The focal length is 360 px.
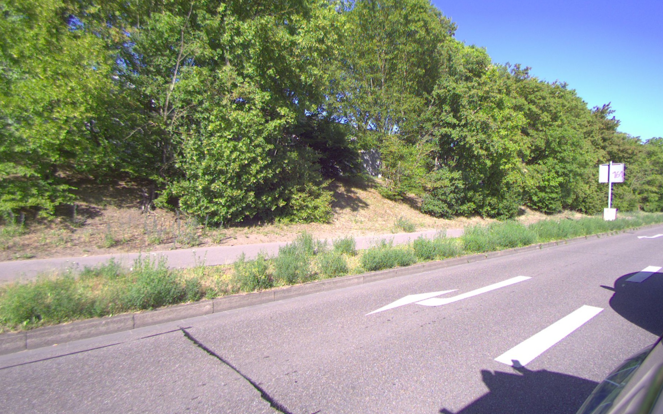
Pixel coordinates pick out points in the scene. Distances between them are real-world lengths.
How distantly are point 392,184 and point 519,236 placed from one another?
26.7ft

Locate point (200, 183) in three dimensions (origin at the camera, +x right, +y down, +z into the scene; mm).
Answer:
(-3525, -621, 9615)

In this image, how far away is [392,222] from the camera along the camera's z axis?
15.4 m

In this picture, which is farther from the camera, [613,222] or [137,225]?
[613,222]

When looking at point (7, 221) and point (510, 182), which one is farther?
point (510, 182)

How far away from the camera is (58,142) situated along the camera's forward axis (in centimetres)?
880

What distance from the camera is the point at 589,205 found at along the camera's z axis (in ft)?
114

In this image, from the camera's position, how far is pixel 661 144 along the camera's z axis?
67605 mm

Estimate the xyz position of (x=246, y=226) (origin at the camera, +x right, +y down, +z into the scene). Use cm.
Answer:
(-261, 57, 1105)

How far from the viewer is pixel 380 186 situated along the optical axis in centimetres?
1947

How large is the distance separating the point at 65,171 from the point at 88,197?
69.1 inches

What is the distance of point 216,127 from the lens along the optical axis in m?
10.2

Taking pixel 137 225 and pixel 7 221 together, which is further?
pixel 137 225

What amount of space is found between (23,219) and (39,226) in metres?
0.32

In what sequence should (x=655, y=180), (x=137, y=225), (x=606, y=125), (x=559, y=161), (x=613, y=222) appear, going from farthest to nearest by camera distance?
(x=655, y=180)
(x=606, y=125)
(x=559, y=161)
(x=613, y=222)
(x=137, y=225)

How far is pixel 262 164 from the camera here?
10311 mm

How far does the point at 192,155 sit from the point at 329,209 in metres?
5.69

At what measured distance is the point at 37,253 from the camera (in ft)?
23.4

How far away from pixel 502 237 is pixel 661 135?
3223 inches

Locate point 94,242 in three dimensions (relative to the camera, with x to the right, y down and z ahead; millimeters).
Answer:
(-5306, 772, 7985)

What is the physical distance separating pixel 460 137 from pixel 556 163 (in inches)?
589

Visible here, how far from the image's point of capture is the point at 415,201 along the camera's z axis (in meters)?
19.4

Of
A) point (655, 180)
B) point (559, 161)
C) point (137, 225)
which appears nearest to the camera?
point (137, 225)
